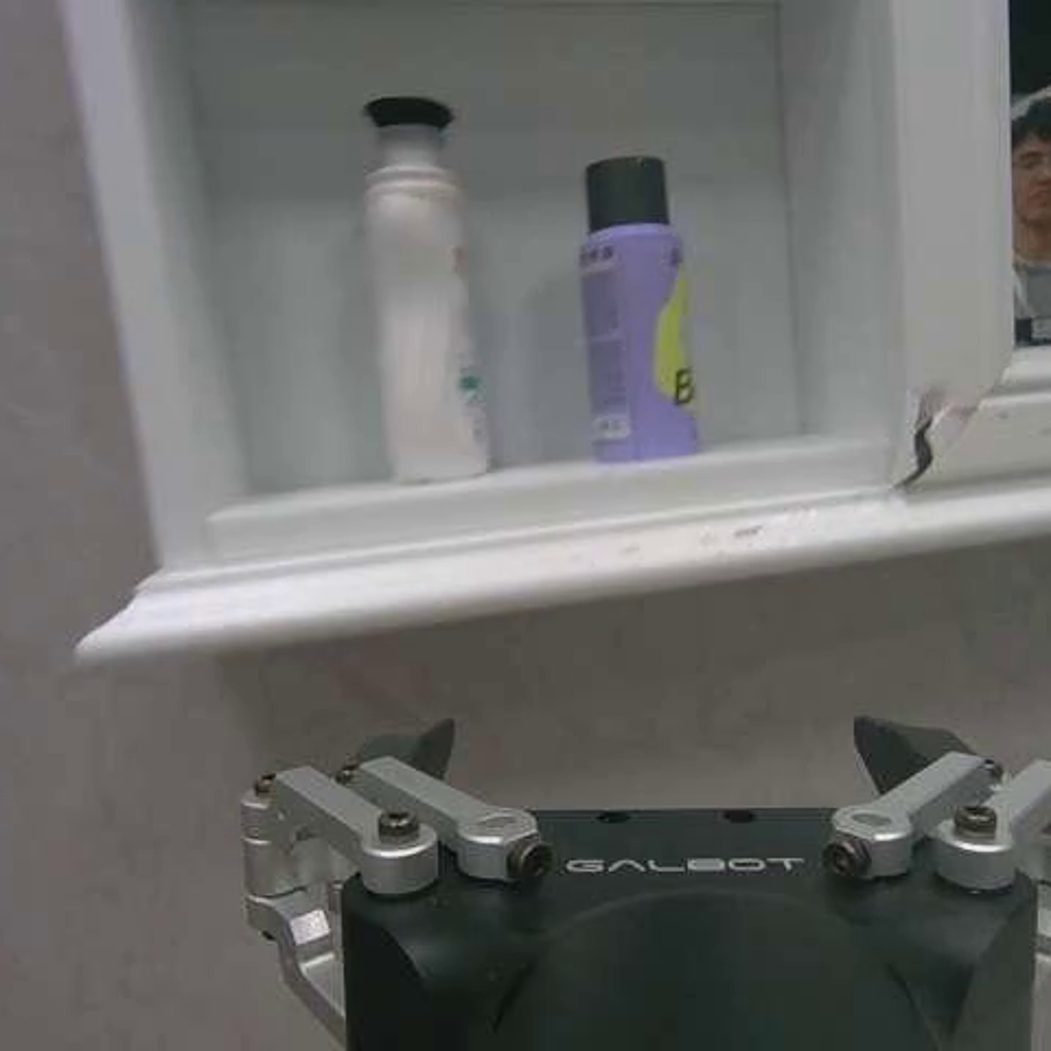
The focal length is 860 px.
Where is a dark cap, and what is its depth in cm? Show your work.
Location: (627, 193)
Edges: (587, 196), (665, 189)
Size in the image = √((665 - 587)² + (196 - 189)²) = 78 px
Real size ≈ 3.1 cm
Depth = focal length × real size / size in the image = 860 × 3.1 / 78 = 34.2 cm
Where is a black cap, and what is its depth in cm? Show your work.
Location: (410, 112)
Edges: (366, 109), (451, 115)
Size in the image = √((451 - 366)² + (115 - 109)²) = 85 px
Real size ≈ 3.1 cm
Depth = focal length × real size / size in the image = 860 × 3.1 / 85 = 31.4 cm
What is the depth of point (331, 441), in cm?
37.5
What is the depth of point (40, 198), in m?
0.34
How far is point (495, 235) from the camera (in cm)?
37.9
